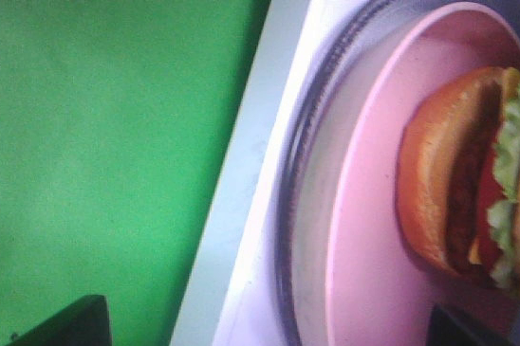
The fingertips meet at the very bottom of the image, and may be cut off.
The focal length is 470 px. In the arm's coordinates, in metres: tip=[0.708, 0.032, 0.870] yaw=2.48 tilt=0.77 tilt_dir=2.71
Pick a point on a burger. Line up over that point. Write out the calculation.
Burger: pixel (483, 180)
Going straight down, the gripper lands at: (110, 256)
Offset right in the picture ≈ 0.121 m
Offset up in the picture ≈ 0.028 m
Picture right, in the arm's axes = (cos(yaw), sin(yaw)) = (cos(2.48), sin(2.48)) = (-0.789, 0.614)
Picture up, in the arm's axes = (-sin(yaw), cos(yaw)) = (-0.614, -0.789)
Move = offset right × picture right + offset up × picture up = 0.121 × (-0.789, 0.614) + 0.028 × (-0.614, -0.789) = (-0.113, 0.052) m
New position = tip + move = (0.708, 0.032) + (-0.113, 0.052) = (0.595, 0.084) m
Length of the move = √((-0.113)² + 0.052²) = 0.124 m
Lined up before moving (within 0.02 m)? 0.124 ≥ 0.02, so no
